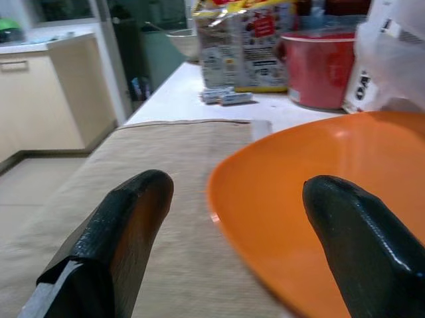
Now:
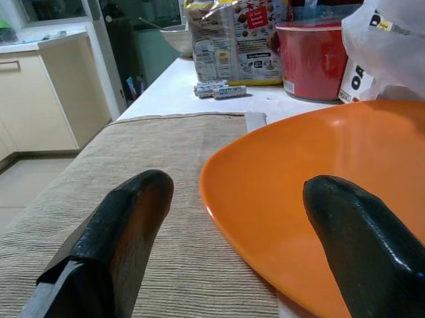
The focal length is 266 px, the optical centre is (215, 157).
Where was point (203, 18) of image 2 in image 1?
[211, 25]
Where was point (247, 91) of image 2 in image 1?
[253, 98]
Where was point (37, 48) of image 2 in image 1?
[46, 48]
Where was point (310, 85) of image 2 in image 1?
[315, 94]
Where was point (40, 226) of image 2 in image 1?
[54, 229]
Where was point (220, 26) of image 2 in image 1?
[227, 34]
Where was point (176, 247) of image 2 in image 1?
[184, 253]
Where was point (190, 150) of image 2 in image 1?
[197, 156]
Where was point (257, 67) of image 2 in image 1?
[263, 74]
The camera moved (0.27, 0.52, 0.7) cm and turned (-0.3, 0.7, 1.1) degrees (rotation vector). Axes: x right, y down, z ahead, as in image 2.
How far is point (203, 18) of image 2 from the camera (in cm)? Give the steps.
In image 1: (211, 25)
Lens distortion: small
Corrected for the turn = (211, 25) rotated by (0.3, -0.7, -1.1) degrees = (205, 23)
Shift in y = 23 - 18 = 5 px, too small to triangulate
Depth by eye: about 37.7 cm
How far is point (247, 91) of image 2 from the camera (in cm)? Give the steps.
In image 1: (253, 98)
Lens distortion: small
Corrected for the turn = (253, 98) rotated by (0.3, -0.7, -1.1) degrees = (249, 96)
Shift in y = 96 - 91 = 5 px, too small to triangulate
Depth by eye: about 38.9 cm
